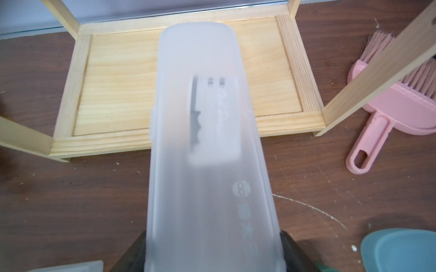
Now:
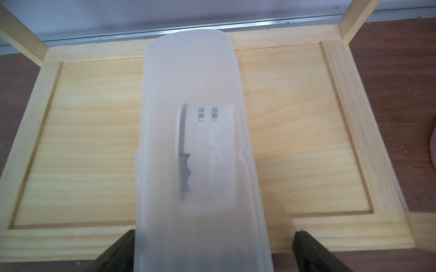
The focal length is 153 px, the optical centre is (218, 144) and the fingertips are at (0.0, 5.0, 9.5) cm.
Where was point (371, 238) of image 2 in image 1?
[301, 123]
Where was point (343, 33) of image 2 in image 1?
[290, 10]
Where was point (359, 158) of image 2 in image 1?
[297, 83]
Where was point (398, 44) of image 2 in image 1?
[331, 17]
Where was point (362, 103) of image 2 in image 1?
[300, 52]
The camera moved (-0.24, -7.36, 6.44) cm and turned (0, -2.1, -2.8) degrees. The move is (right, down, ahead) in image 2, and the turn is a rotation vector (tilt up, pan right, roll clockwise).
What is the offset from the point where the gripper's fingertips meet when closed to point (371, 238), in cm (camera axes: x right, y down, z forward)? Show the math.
In image 1: (301, 123)
Lens distortion: small
Corrected for the turn = (301, 123) rotated by (0, 2.1, 2.8) degrees = (309, 127)
Disparity in y = 127 - 238 = -111 px
Pixels from centre = 127 - 144 = -17 px
Depth = (focal length * move down - pixels from centre * move ahead) / disparity = (153 * (-7.36) - (-17) * 6.44) / (-111) = (-1126.08 - (-109.48)) / (-111) = -1016.6 / (-111) = 9.2 cm
Right of the camera ≈ 9.3 cm
Down from the camera ≈ 5.2 cm
Offset = (right, down, depth) - fingertips = (9.3, 5.2, 9.2) - (0.0, 5.0, 9.5) = (9.3, 0.2, -0.3) cm
Is that point where the fingertips would close? no
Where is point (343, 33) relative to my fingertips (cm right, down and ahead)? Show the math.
In image 1: (290, 10)
Lens distortion: small
Corrected for the turn = (290, 10) rotated by (0, 2.1, 2.8) degrees = (304, 11)
Disparity in x = 304 - 343 = -39 px
Pixels from centre = 304 - 218 = 86 px
Depth = (focal length * move right - pixels from centre * move ahead) / disparity = (153 * (-0.24) - 86 * 6.44) / (-39) = (-36.72 - 553.84) / (-39) = -590.56 / (-39) = 15.1 cm
Right of the camera ≈ 12.4 cm
Down from the camera ≈ -10.3 cm
Offset = (right, down, depth) - fingertips = (12.4, -10.3, 15.1) - (0.0, 5.0, 9.5) = (12.4, -15.3, 5.6) cm
Is that point where the fingertips would close? no
